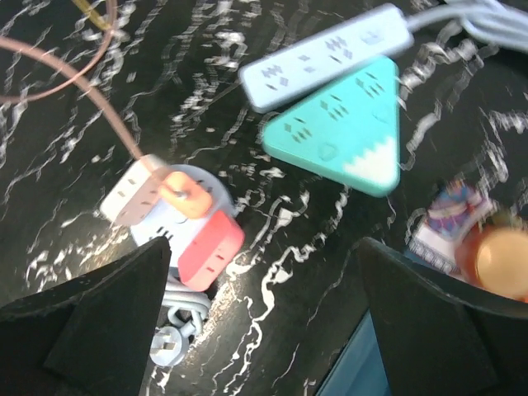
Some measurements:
**Measure the sideways offset of the teal triangular socket at [342, 128] from the jaws. Answer in a sentence.**
The off-center distance of the teal triangular socket at [342, 128] from the gripper centerline is 2.9 inches to the right.

**Measure the sideways offset of the red block at [209, 246] from the jaws. Answer in a sentence.**
The off-center distance of the red block at [209, 246] from the gripper centerline is 1.8 inches to the left.

**Measure the sideways offset of the orange plug at [184, 195] from the jaws. Answer in a sentence.**
The off-center distance of the orange plug at [184, 195] from the gripper centerline is 2.6 inches to the left.

**Measure the sideways offset of the white power strip at [330, 56] from the jaws. Answer in a sentence.**
The off-center distance of the white power strip at [330, 56] from the gripper centerline is 2.6 inches to the right.

